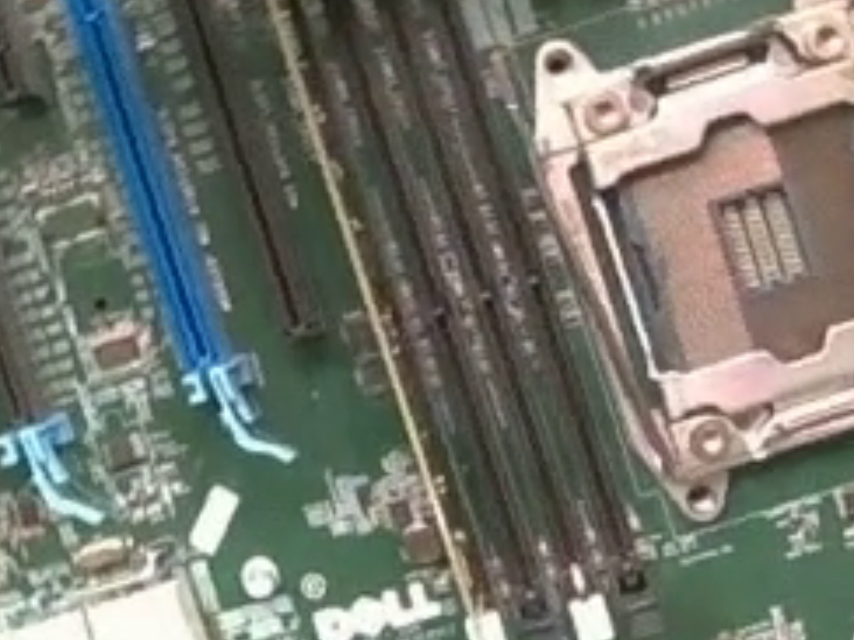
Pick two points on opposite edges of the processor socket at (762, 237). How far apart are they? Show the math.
True span ≈ 8.4 cm
Endpoints: (696, 46), (832, 436)
Span in the image = √((832 − 696)² + (436 − 46)²) = 413 px
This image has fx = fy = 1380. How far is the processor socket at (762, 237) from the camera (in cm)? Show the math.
Depth = focal length × true span ÷ span in the image = 1380 × 8.4 ÷ 413 = 28.1 cm
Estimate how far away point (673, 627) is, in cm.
28.8
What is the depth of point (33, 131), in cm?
29.3
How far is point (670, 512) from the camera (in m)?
0.29
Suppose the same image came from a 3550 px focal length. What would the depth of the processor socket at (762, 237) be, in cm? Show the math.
Depth = focal length × true span ÷ span in the image = 3550 × 8.4 ÷ 413 = 72.2 cm
